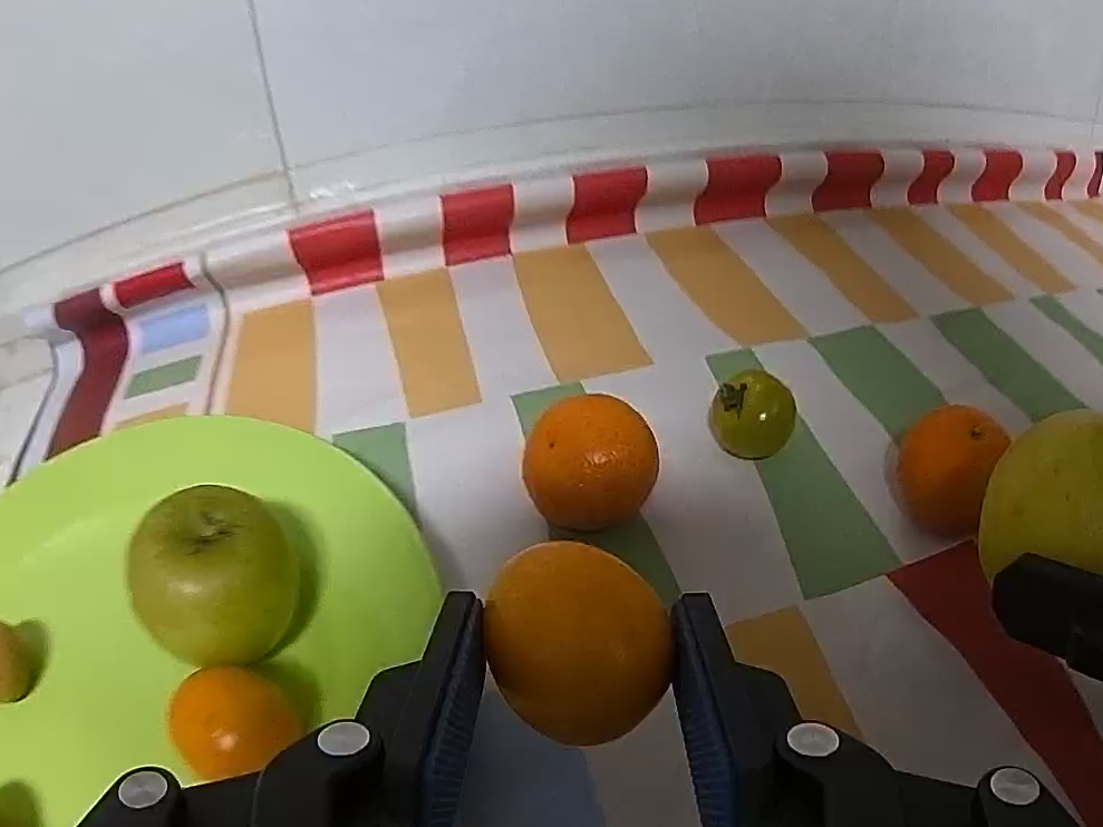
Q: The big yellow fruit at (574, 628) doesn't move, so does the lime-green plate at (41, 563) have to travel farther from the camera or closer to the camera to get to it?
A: closer
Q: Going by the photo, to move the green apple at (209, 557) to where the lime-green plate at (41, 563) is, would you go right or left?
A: left
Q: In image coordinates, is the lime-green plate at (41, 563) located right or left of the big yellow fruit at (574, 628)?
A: left
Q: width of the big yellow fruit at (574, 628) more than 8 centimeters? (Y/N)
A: N
